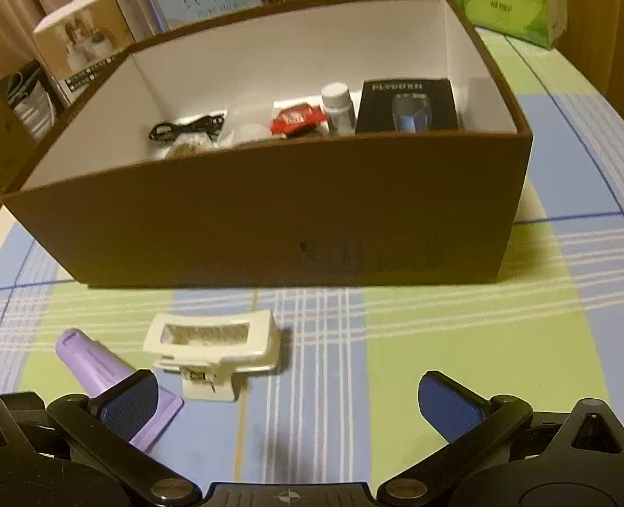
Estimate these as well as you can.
From the lens, the white hair clip at <213, 350> is about 9 inches away.
Looking at the point at <77, 318> and the point at <516, 26>, the one further back is the point at <516, 26>.
The Euclidean distance from the point at <553, 371> to the white hair clip at <213, 350> measures 8 inches.
In the real scene, the point at <397, 129> and the point at <482, 287> are separated by 5 inches, point to point.
Along the camera's viewing axis, the point at <359, 385> is 9 inches out.
The depth of the point at <390, 252> is 9 inches.
In this image, the depth of the point at <482, 287> is roughly 10 inches.
The direct distance between the point at <516, 26> and the point at <390, 252> works out to 17 inches.
